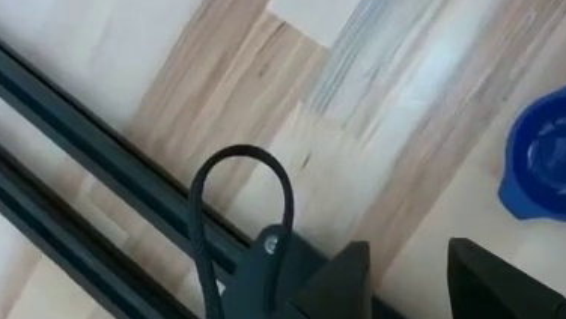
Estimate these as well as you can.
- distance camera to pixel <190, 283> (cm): 33
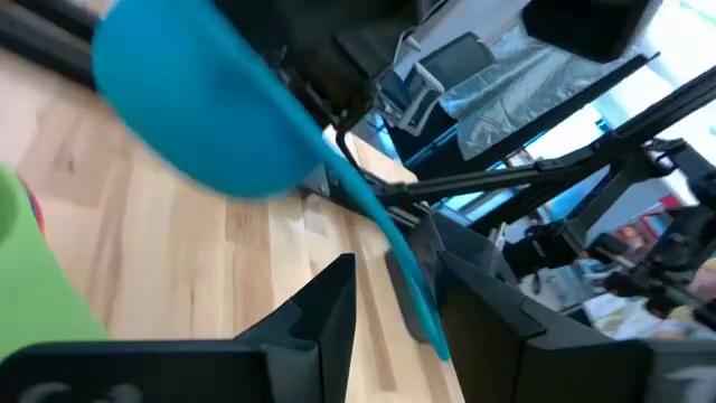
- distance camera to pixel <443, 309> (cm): 10
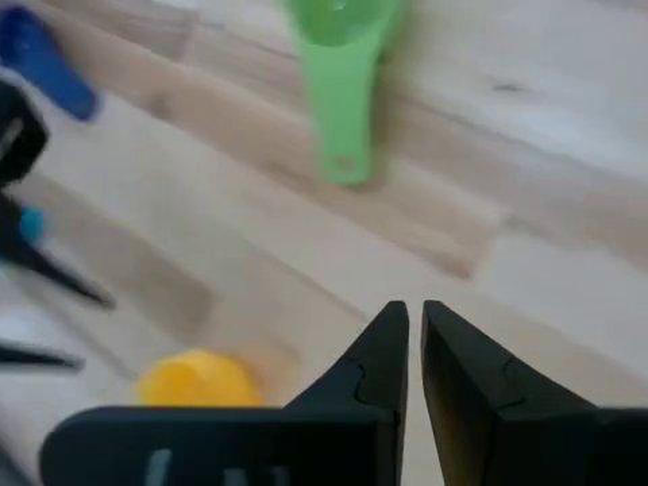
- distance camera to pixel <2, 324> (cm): 43
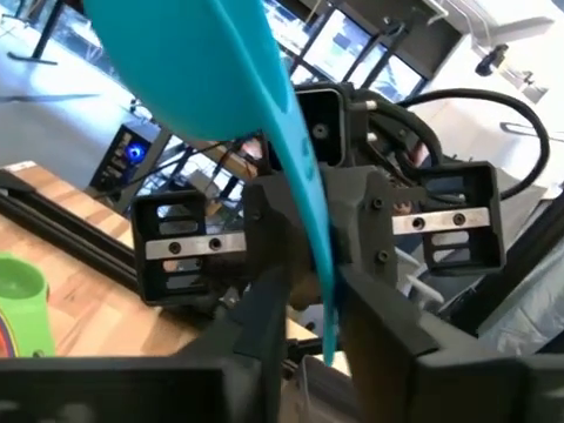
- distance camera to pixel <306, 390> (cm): 50
